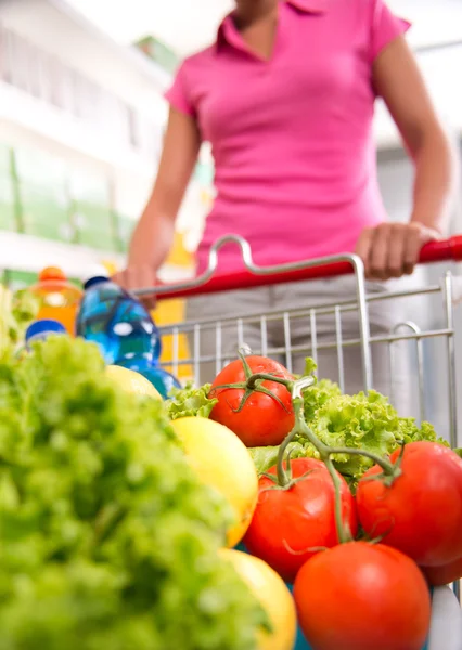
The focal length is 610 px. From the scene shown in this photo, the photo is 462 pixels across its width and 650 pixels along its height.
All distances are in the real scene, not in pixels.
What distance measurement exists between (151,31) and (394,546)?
3.14m

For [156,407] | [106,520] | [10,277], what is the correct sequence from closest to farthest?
[106,520] < [156,407] < [10,277]

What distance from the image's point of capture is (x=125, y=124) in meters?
2.67

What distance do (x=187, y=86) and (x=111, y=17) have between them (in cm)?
186

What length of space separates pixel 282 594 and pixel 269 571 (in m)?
0.01

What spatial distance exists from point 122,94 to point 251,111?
1903mm

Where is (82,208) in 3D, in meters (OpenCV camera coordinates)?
(-0.54, -0.43, 2.26)

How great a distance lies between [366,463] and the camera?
52 cm

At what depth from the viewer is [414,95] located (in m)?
1.07

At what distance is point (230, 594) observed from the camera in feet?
0.68

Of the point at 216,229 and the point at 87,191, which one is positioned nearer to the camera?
the point at 216,229

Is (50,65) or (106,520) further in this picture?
(50,65)

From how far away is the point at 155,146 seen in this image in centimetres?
287

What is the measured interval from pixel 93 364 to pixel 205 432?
0.13 m

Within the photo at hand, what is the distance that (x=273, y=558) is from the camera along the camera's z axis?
410 millimetres

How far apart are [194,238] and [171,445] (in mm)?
3081

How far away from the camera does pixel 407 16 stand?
313cm

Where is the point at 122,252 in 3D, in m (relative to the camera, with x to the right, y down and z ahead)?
(-0.44, -0.29, 2.46)

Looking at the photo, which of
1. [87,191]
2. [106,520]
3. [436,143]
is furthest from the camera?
[87,191]

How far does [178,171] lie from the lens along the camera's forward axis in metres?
1.32

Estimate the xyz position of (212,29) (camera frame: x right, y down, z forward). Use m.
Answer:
(-0.10, -1.50, 3.11)

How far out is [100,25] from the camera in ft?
9.39
